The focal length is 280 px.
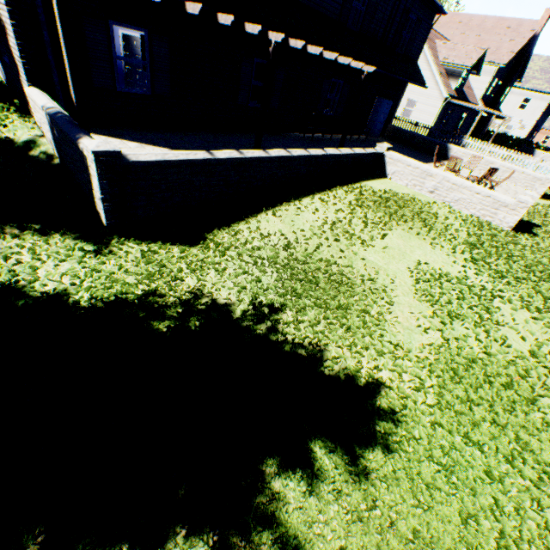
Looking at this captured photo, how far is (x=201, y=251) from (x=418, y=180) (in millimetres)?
8864

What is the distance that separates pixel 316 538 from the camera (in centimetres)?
261

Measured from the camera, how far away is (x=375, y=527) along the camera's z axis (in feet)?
8.78

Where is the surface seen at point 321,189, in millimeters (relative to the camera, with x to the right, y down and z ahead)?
(1438, -2626, 8445)

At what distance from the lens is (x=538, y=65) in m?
39.7

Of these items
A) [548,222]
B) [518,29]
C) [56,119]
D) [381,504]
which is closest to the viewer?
[381,504]

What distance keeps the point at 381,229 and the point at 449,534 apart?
5906mm

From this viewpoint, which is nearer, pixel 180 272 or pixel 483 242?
pixel 180 272

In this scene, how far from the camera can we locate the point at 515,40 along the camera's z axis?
90.9 feet

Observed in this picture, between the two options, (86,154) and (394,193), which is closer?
(86,154)

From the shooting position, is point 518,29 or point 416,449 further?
point 518,29

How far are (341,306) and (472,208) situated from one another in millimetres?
7622

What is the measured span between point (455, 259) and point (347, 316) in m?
3.81

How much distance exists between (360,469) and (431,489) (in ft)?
2.49

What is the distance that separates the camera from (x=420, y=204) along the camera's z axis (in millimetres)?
8883

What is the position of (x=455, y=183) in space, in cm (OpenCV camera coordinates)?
(619, -313, 941)

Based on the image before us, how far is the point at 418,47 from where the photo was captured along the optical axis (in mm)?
16812

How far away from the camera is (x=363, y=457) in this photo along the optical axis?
314cm

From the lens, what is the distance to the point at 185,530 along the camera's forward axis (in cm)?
257

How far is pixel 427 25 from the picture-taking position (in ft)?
53.2

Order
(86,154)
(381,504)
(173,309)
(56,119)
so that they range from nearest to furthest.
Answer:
(381,504), (173,309), (86,154), (56,119)

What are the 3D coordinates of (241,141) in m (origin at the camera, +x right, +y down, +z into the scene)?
(-1.26, -5.09, 10.48)

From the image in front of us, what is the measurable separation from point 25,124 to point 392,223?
33.3 feet
